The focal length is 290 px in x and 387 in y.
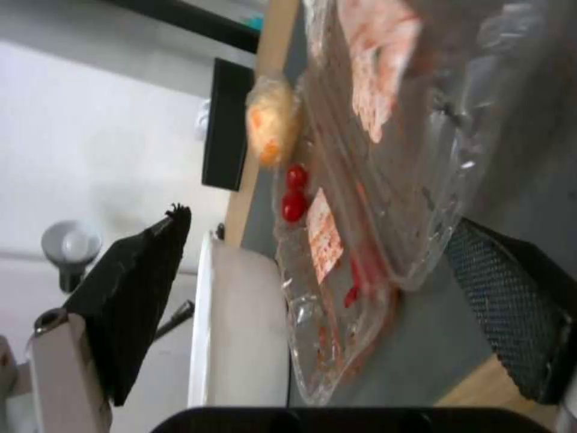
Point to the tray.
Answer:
[385, 180]

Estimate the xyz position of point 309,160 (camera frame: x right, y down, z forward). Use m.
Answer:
(0.020, -0.041, 0.305)

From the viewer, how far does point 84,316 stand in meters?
0.07

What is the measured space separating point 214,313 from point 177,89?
1.954 ft

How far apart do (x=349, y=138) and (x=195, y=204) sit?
2.548ft

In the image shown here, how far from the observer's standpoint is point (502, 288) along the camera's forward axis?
0.09 metres

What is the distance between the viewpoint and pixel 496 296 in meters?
0.09

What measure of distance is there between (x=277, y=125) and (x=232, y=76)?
15.23 inches

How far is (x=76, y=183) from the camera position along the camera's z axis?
2.694 feet

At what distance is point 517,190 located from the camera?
0.394ft

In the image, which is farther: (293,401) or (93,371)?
(293,401)

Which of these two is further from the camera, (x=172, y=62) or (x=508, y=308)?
(x=172, y=62)

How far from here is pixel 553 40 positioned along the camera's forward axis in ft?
0.37

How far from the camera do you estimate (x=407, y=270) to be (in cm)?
16.7

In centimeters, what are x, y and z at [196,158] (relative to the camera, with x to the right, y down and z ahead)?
(-26.4, -11.6, 83.5)

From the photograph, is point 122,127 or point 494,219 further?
point 122,127

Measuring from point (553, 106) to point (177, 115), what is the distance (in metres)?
0.77

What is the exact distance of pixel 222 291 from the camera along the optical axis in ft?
0.96
